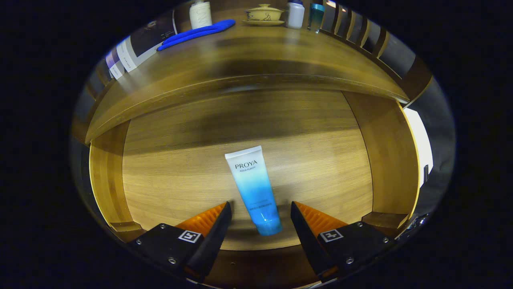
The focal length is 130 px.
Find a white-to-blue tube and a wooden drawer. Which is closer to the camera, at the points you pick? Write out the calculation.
White-to-blue tube: pixel (254, 188), depth ≈ 12.8 cm
Wooden drawer: pixel (168, 168), depth ≈ 14.9 cm
Depths: 12.8 < 14.9
Closer to the camera: white-to-blue tube
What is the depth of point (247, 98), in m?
0.181
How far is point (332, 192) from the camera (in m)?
0.148
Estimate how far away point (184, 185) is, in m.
0.145
